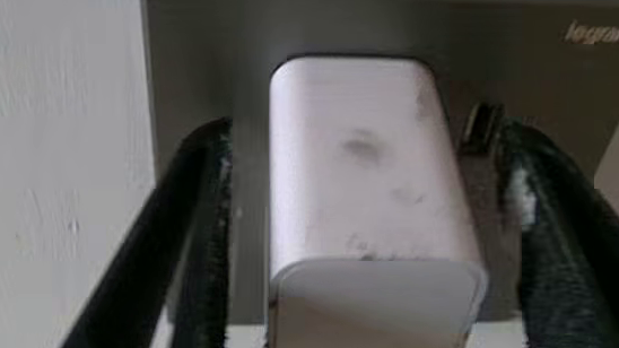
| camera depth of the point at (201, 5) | 11.8 centimetres. |
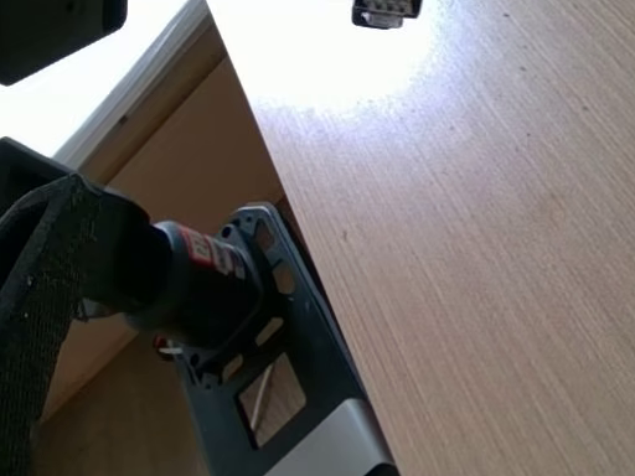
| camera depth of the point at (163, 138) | 137.7 centimetres. |
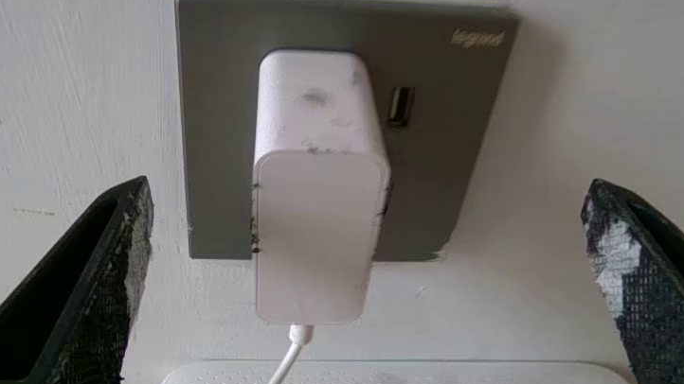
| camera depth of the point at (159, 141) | 18.7 centimetres. |
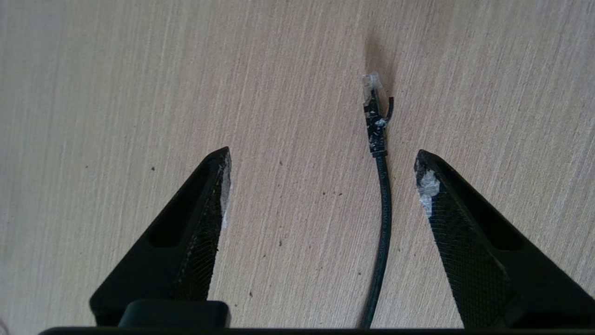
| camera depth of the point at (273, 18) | 17.3 centimetres. |
